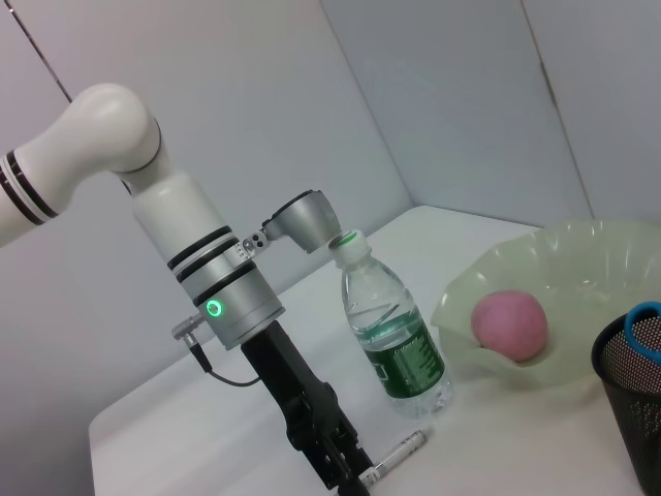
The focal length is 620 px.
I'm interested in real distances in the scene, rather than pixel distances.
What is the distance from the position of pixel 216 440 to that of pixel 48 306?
13.06 inches

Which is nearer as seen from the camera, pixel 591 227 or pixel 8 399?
pixel 591 227

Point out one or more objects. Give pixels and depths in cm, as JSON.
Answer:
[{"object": "bottle", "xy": [398, 331], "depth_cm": 52.1}]

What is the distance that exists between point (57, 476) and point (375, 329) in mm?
619

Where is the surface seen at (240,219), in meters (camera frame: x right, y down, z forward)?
(-0.144, -0.045, 0.925)

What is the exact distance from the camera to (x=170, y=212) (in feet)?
1.505

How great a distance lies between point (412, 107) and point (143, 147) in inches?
19.45

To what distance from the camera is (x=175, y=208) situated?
46.0 cm

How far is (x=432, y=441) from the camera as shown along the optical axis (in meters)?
0.527

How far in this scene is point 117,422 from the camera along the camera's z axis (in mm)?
826

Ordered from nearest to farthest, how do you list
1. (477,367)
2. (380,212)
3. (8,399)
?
(477,367)
(8,399)
(380,212)

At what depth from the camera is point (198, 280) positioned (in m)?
0.455

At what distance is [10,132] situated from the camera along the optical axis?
0.789 metres

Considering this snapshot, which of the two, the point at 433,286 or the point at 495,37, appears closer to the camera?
the point at 495,37

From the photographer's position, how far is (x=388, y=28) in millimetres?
800

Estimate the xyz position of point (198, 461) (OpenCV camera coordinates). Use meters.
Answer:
(-0.145, 0.221, 0.660)

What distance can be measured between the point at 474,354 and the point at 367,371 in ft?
0.572

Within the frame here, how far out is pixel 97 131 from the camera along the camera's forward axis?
1.413 feet
